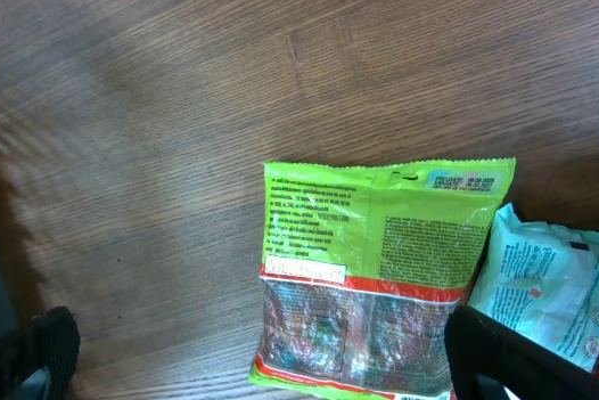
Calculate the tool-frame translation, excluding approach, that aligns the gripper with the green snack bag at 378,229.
6.8 centimetres right and 4.3 centimetres down
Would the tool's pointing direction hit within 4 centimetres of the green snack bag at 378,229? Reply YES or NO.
NO
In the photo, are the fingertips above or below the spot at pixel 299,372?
above
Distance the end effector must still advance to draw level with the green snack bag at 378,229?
11.8 centimetres
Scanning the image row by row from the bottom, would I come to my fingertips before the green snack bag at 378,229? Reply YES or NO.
YES
